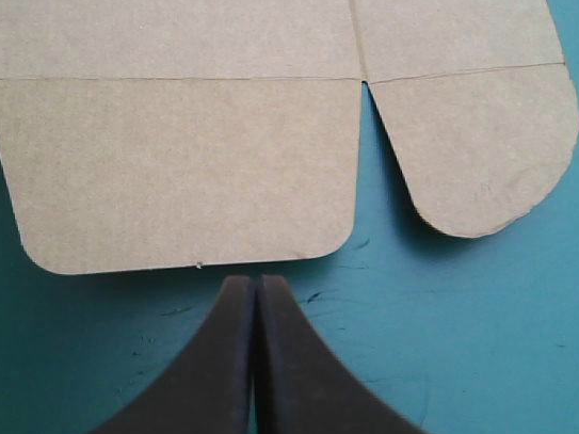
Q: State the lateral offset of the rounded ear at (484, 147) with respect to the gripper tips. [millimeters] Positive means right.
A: +110
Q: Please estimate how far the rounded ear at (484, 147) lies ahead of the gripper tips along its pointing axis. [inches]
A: 5.4
